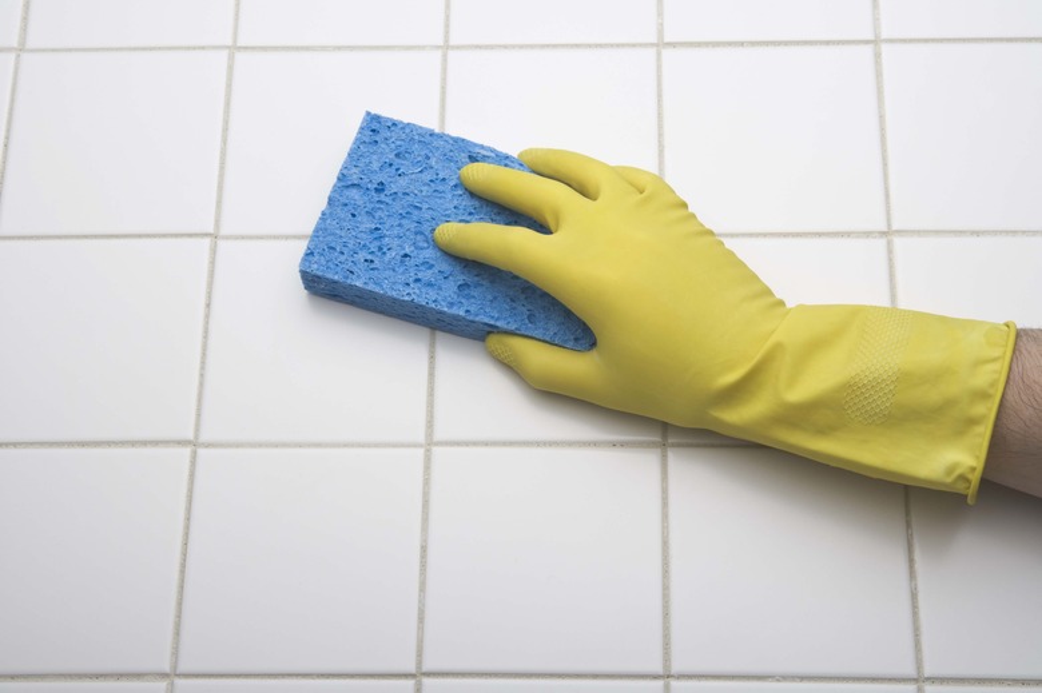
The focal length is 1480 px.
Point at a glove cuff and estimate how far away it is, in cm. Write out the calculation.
Location: (877, 391)
Opposite edges: (727, 389), (999, 399)
Apparent span = sqrt((999 - 727)**2 + (399 - 389)**2) = 272 px
Real span ~ 11.9 cm
Depth = focal length * real span / apparent span = 1480 * 11.9 / 272 = 64.8 cm
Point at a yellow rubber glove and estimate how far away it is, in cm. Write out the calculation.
Location: (731, 330)
Opposite edges: (442, 226), (987, 442)
Apparent span = sqrt((987 - 442)**2 + (442 - 226)**2) = 586 px
Real span ~ 26.2 cm
Depth = focal length * real span / apparent span = 1480 * 26.2 / 586 = 66.2 cm
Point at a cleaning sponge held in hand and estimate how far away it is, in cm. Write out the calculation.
Location: (405, 250)
Opposite edges: (341, 172), (584, 349)
Apparent span = sqrt((584 - 341)**2 + (349 - 172)**2) = 301 px
Real span ~ 14.2 cm
Depth = focal length * real span / apparent span = 1480 * 14.2 / 301 = 69.8 cm
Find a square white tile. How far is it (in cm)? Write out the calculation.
Location: (303, 561)
Opposite edges: (183, 622), (421, 502)
Apparent span = sqrt((421 - 183)**2 + (622 - 502)**2) = 267 px
Real span ~ 12.2 cm
Depth = focal length * real span / apparent span = 1480 * 12.2 / 267 = 67.6 cm
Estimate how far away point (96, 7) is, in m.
0.765
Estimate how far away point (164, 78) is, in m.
0.752
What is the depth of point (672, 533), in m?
0.678
